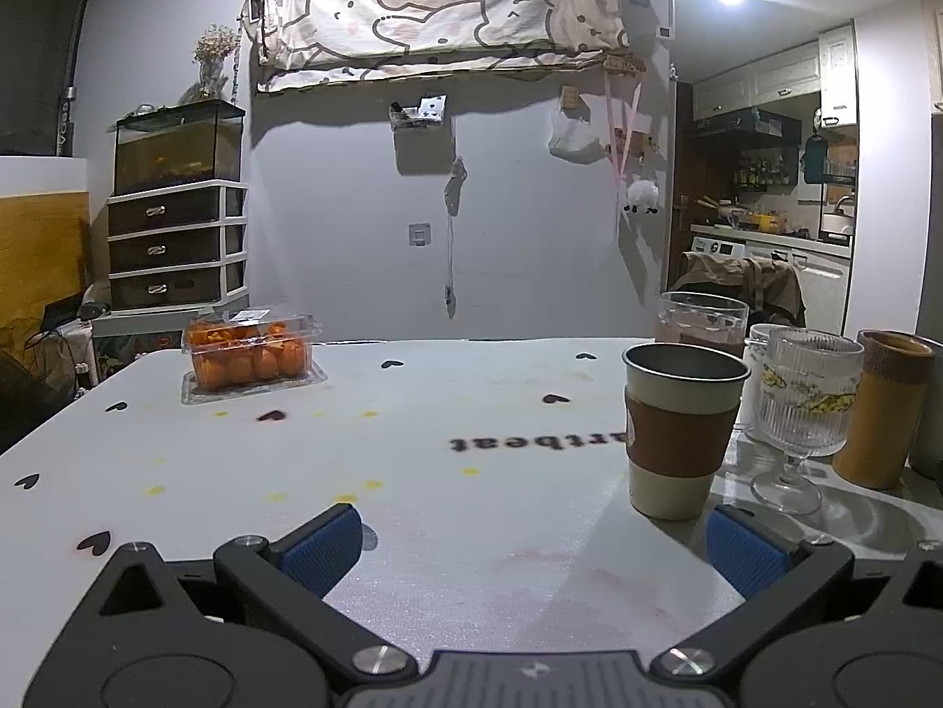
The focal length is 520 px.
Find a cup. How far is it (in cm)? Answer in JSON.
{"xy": [684, 389], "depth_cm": 29.9}
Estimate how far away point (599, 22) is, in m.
1.110
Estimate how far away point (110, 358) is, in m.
0.933
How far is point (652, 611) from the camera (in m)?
0.256
